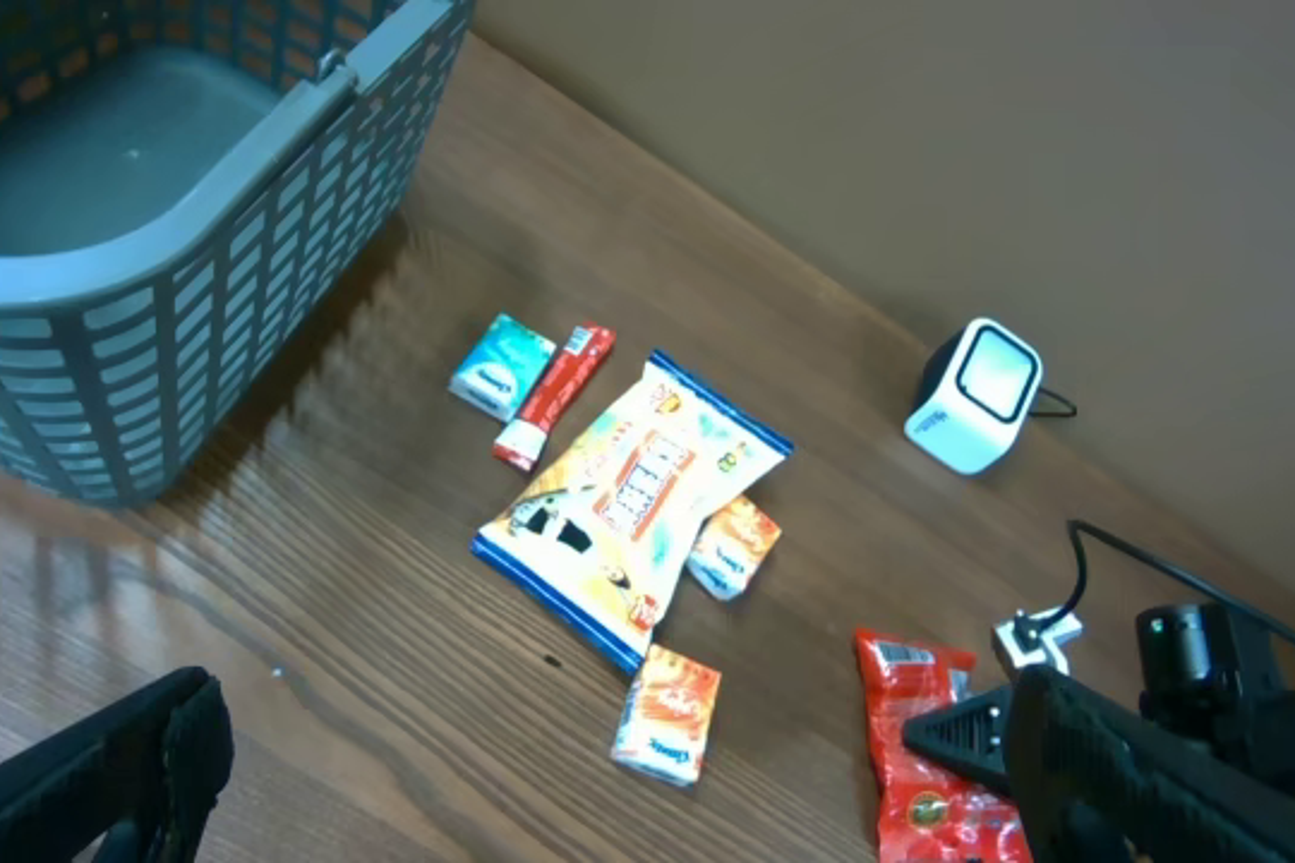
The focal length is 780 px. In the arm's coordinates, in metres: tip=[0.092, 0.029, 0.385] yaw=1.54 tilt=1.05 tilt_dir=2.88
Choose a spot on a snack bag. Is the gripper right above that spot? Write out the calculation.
Snack bag: pixel (593, 538)
Where the gripper would land: (338, 854)
Gap right in the image ~ 0.132 m
Gap up in the image ~ 0.196 m
Image right, in the arm's axes = (cos(yaw), sin(yaw)) = (cos(1.54), sin(1.54)) = (0.031, 1.000)
Image up, in the arm's axes = (-sin(yaw), cos(yaw)) = (-1.000, 0.031)
Move = gap right * image right + gap up * image up = 0.132 * (0.031, 1.000) + 0.196 * (-1.000, 0.031) = (-0.192, 0.138) m
Target = tip + move = (0.092, 0.029) + (-0.192, 0.138) = (-0.100, 0.167) m
Distance to move = sqrt((-0.192)**2 + 0.138**2) = 0.236 m
Lined up (within 0.02 m)? 0.236 >= 0.02, so no
